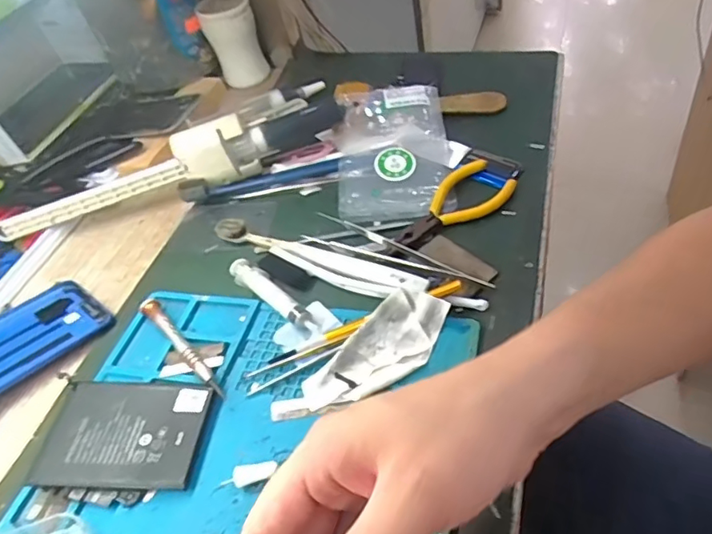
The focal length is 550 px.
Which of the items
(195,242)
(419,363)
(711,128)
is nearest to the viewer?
(419,363)

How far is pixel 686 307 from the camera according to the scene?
0.264 meters

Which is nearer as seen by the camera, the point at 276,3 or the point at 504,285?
the point at 504,285

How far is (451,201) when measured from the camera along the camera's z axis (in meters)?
0.441

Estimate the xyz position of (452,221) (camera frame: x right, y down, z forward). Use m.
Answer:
(0.076, -0.035, 0.419)

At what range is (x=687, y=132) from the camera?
1.104m

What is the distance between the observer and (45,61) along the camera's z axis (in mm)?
728

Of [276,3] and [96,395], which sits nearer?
[96,395]

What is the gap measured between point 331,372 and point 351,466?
5.76 inches

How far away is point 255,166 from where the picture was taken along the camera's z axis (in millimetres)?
501

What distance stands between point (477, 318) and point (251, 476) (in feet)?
0.546

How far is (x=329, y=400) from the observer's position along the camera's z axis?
13.53 inches

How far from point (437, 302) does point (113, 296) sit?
258 mm

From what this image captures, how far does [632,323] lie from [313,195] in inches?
11.80

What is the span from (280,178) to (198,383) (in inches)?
7.92

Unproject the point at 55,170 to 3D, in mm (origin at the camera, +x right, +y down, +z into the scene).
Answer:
(-268, -87, 548)

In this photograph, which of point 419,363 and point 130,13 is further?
point 130,13

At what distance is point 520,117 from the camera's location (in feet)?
1.641

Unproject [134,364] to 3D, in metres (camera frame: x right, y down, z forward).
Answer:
(-0.144, 0.065, 0.394)

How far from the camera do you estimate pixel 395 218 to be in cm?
44.6

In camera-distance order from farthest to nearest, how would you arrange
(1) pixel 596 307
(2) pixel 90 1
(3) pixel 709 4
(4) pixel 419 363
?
(3) pixel 709 4 → (2) pixel 90 1 → (4) pixel 419 363 → (1) pixel 596 307

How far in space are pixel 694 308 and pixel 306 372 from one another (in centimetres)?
23.3

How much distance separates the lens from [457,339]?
350 millimetres
